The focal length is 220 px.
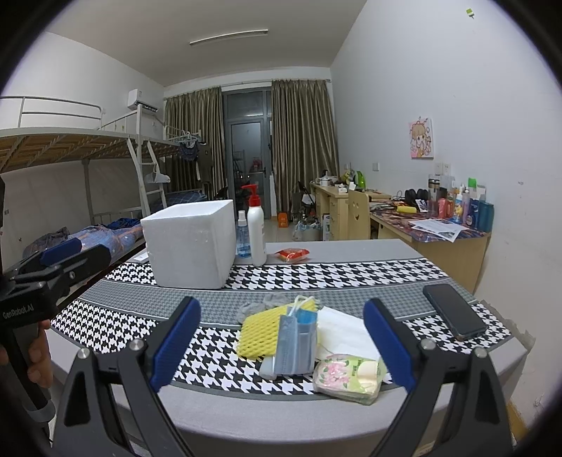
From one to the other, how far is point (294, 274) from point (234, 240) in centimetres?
18.3

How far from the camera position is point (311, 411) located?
176mm

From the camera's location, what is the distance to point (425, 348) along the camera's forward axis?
6.3cm

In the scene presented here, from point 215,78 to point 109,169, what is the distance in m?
2.693

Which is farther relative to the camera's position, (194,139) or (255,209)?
(194,139)

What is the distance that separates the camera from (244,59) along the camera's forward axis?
9.279ft

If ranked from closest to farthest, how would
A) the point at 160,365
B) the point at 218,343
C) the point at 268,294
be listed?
the point at 160,365, the point at 218,343, the point at 268,294

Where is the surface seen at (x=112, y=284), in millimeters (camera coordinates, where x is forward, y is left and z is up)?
(435, 452, -119)

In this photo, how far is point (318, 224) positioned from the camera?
9.084 ft

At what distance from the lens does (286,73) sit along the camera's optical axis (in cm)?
326.4

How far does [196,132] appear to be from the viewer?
11.713 feet

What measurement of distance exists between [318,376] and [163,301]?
33.9 centimetres

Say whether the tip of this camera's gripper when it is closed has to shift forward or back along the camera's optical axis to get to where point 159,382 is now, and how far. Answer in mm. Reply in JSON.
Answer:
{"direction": "back", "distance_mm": 72}

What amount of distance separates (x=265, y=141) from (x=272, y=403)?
13.853 ft

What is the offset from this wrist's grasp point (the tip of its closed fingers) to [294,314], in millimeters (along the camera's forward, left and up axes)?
(84, -13, -41)

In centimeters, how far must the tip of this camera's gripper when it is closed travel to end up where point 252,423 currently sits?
16.3

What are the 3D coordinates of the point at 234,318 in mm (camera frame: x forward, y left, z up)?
(345, 80, -135)

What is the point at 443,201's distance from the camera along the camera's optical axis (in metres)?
0.951

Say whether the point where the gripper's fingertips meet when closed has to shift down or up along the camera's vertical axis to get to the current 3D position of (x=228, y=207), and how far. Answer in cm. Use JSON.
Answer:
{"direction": "up", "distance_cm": 11.2}

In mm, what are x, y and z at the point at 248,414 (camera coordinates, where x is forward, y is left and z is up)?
(173, 36, -189)

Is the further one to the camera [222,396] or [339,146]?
[339,146]

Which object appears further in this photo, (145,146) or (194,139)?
(194,139)

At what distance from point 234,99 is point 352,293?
4.425m

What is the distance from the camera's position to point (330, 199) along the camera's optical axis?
7.257ft

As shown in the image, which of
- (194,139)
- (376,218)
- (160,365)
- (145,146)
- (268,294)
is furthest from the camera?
(194,139)

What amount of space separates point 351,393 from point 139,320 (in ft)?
1.200

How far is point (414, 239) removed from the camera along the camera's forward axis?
702mm
